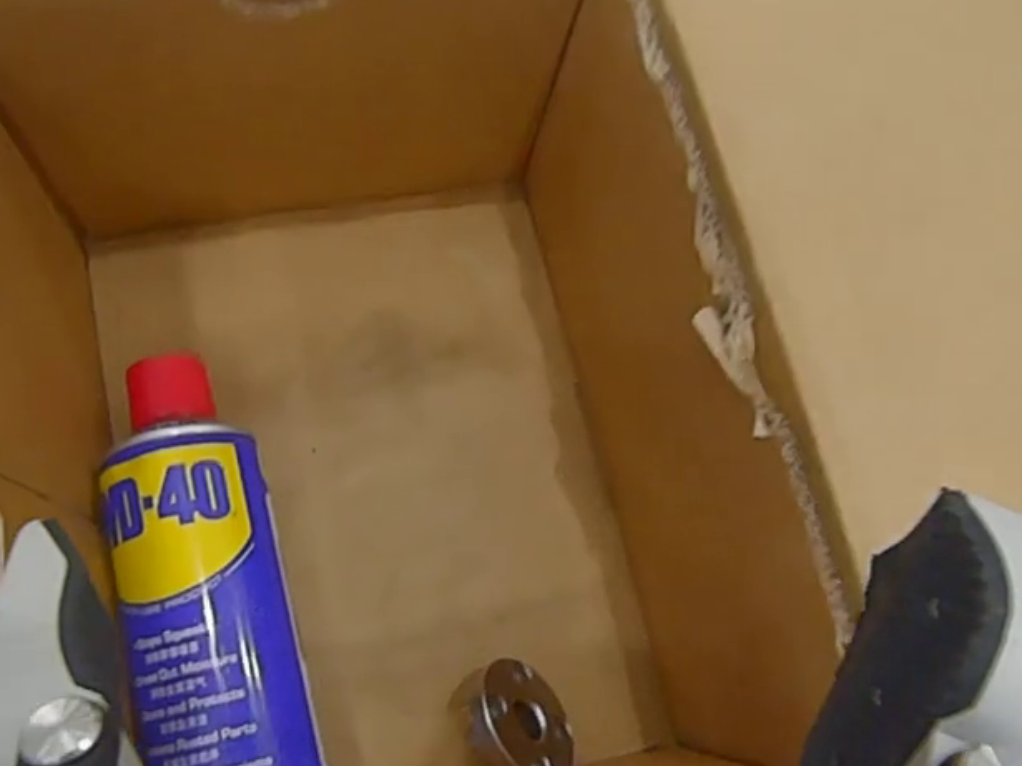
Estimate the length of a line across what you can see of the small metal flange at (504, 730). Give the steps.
Actual size ≈ 4.3 cm
Edges: (469, 742), (566, 712)
Size in pixels = √((566 - 469)² + (742 - 712)²) = 102 px
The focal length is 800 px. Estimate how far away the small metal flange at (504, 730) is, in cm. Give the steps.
Depth = focal length · actual size / size in pixels = 800 · 4.3 / 102 = 33.7 cm
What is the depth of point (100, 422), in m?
0.335
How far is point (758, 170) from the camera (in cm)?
23.8
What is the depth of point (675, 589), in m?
0.330
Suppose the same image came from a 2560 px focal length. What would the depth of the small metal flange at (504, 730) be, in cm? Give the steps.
Depth = focal length · actual size / size in pixels = 2560 · 4.3 / 102 = 107.9 cm
